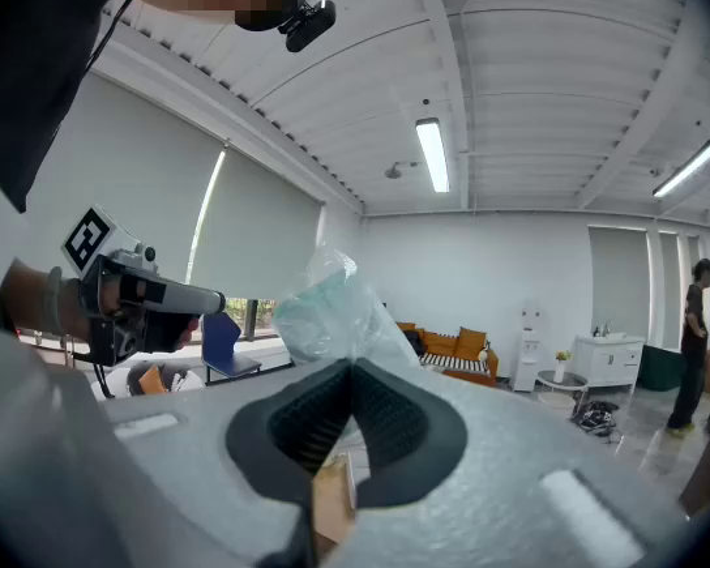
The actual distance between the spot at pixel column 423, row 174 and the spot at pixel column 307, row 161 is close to 1.67 m.
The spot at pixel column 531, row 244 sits 2.54 m from the camera.
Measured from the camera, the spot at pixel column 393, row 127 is 1.71 m away.
